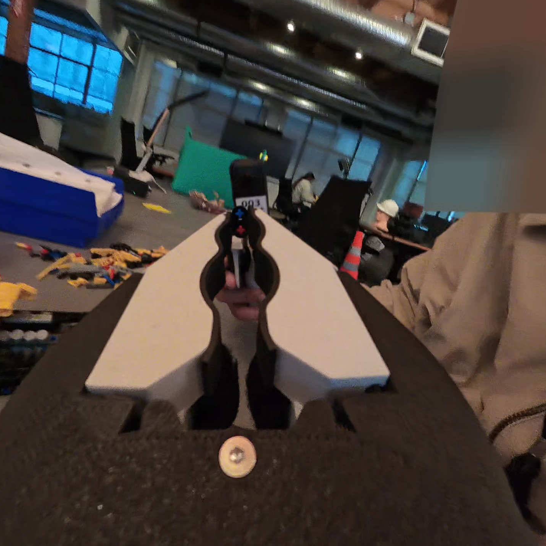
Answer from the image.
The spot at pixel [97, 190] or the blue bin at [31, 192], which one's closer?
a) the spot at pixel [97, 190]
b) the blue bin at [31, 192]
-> b
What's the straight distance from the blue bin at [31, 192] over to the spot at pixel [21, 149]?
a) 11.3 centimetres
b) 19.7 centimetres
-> b
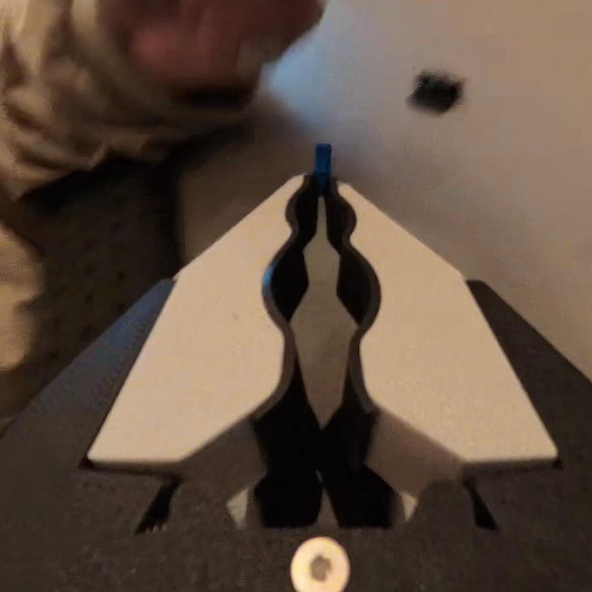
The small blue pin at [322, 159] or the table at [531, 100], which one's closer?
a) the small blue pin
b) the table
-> a
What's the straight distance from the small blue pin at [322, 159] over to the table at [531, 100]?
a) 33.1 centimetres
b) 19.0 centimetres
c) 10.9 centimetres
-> c
